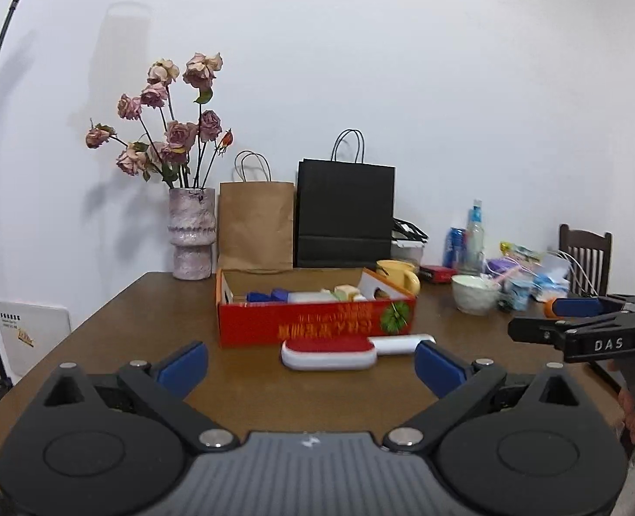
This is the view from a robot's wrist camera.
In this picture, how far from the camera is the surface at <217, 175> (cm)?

~87.1 centimeters.

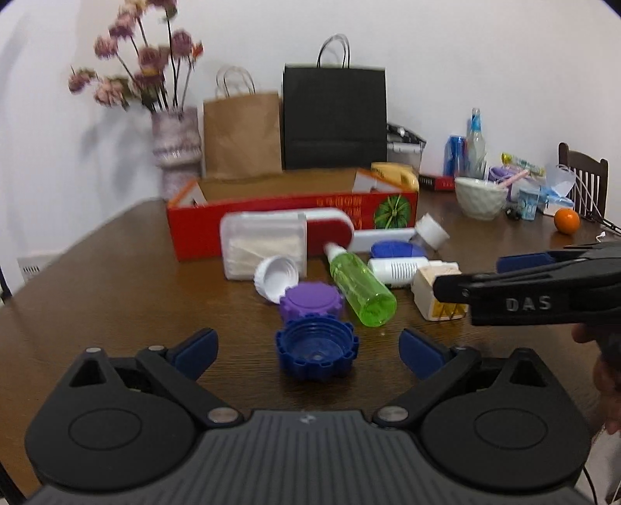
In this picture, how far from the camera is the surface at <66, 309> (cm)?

~23.4 centimeters.

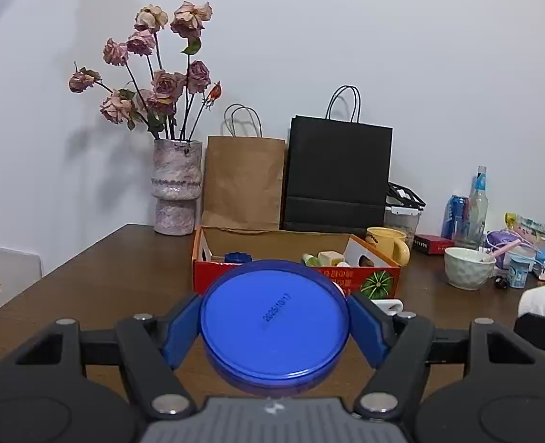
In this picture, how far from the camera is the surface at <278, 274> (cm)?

~15.9 centimeters.

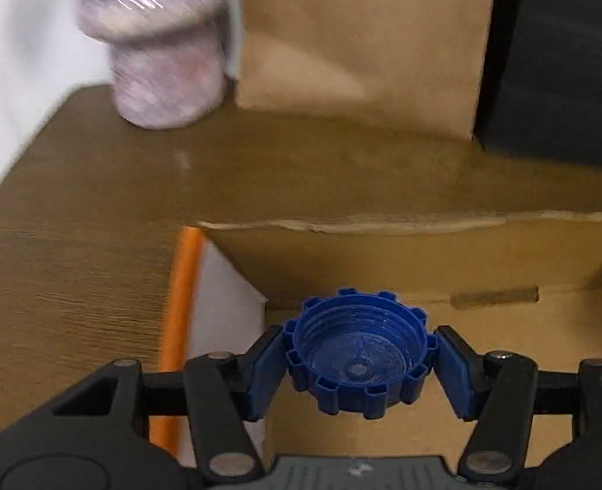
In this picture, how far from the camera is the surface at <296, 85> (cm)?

~35.4 centimeters.

